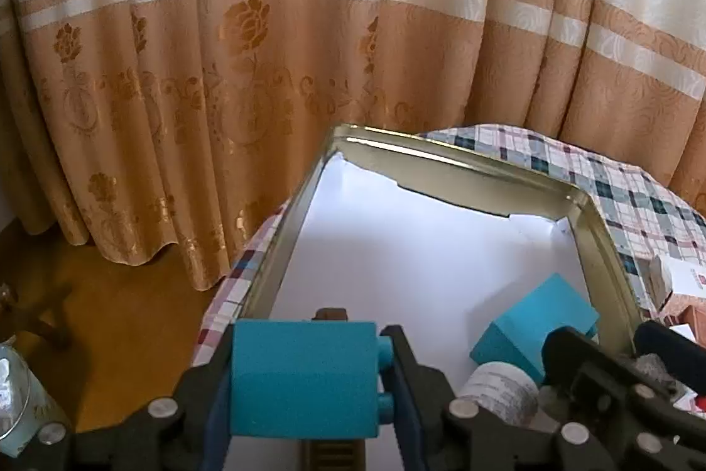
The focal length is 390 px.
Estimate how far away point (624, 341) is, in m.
0.15
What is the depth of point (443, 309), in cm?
20.0
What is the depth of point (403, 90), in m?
0.51
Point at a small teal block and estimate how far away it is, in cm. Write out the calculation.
Position in the image: (304, 380)
Edges: (231, 378), (377, 381)
Size in pixels = √((377 - 231)² + (381 - 378)²) = 146 px
Real size ≈ 3.6 cm
Depth = focal length × real size / size in pixels = 390 × 3.6 / 146 = 9.6 cm
